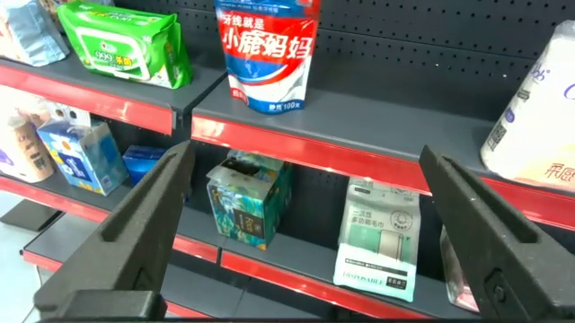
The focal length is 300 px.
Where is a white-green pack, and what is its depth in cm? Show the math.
Location: (375, 263)
Edge pixels: (340, 233), (417, 244)
Apparent size = sqrt((417 - 340)^2 + (244 - 233)^2) = 78 px
Actual size ≈ 16.8 cm
Depth = focal length * actual size / apparent size = 300 * 16.8 / 78 = 64.6 cm
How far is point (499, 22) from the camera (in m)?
0.490
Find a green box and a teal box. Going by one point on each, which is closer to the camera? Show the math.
Green box: pixel (127, 43), depth ≈ 42.8 cm
Teal box: pixel (81, 144), depth ≈ 66.3 cm
Compare the depths: 42.8 < 66.3
Closer to the camera: green box
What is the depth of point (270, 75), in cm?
41.4
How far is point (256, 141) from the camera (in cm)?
42.2
